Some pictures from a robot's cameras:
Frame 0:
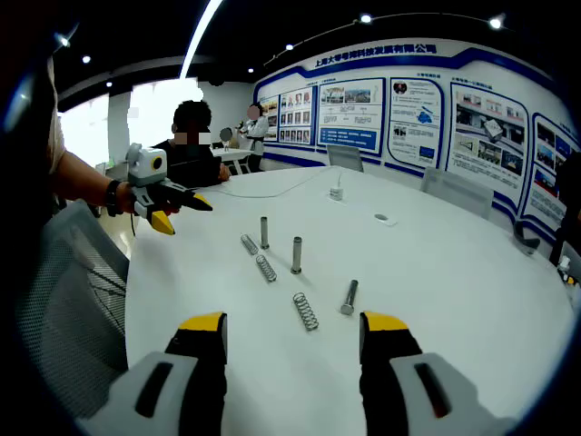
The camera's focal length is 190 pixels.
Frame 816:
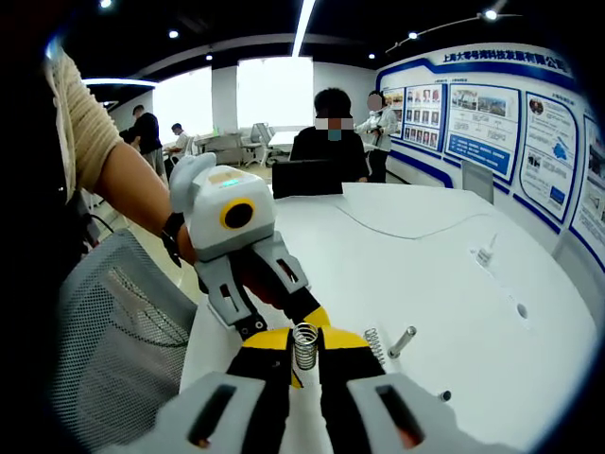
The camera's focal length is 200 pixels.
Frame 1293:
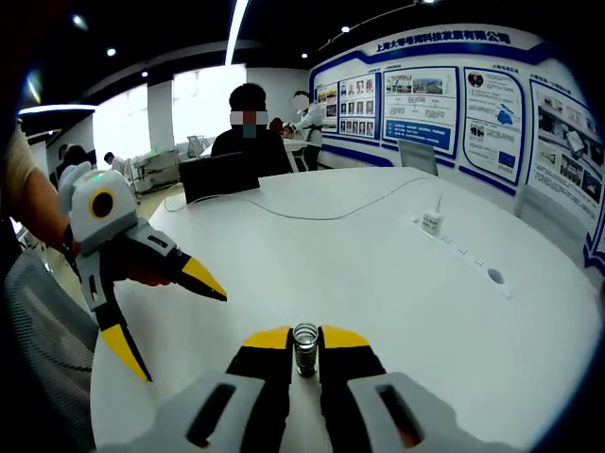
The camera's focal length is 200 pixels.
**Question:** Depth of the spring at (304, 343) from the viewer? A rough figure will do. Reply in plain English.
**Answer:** The depth of the spring at (304, 343) is 110 mm.

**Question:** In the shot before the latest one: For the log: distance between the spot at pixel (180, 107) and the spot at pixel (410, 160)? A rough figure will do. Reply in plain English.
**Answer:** A string stretched from the spot at pixel (180, 107) to the spot at pixel (410, 160) would measure 5076 mm.

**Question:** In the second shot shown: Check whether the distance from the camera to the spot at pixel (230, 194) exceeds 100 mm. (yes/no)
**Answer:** Yes

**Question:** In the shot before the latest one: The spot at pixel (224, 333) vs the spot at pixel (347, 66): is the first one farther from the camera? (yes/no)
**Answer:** No

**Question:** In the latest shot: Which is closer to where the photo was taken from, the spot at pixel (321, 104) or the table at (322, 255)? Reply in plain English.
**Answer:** Comparing how far the spot at pixel (321, 104) and the table at (322, 255) are from the camera, the nearer is the table at (322, 255).

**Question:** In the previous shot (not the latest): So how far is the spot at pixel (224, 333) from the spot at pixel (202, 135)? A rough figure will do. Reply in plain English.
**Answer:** The straight-line distance between the spot at pixel (224, 333) and the spot at pixel (202, 135) is 4890 mm.

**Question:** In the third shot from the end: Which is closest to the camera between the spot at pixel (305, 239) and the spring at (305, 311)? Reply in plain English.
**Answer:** The nearer to the camera, of the spot at pixel (305, 239) and the spring at (305, 311), is the spring at (305, 311).

